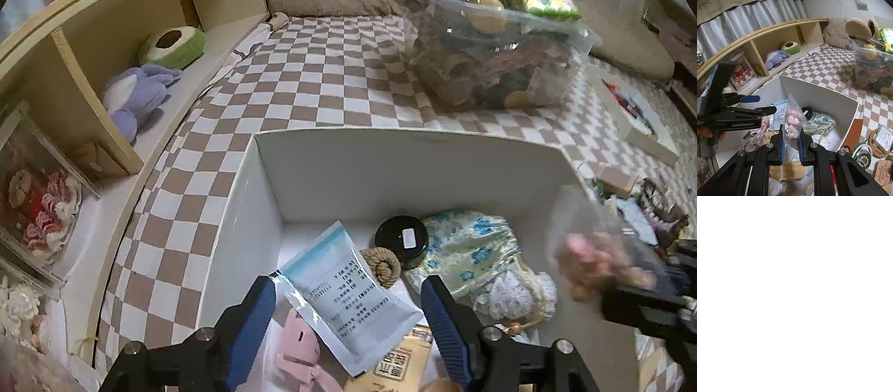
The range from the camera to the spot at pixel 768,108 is 18.3 cm.
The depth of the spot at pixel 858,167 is 4.3 cm.
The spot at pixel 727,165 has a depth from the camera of 4.2 cm.
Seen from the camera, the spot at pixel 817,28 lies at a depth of 71.3 cm.
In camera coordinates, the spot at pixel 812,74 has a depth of 48.4 cm.
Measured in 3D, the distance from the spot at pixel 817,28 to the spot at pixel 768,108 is 93.6 cm.
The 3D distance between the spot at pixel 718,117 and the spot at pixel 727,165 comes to 8.2 cm.
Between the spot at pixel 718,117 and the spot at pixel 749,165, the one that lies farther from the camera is the spot at pixel 718,117.
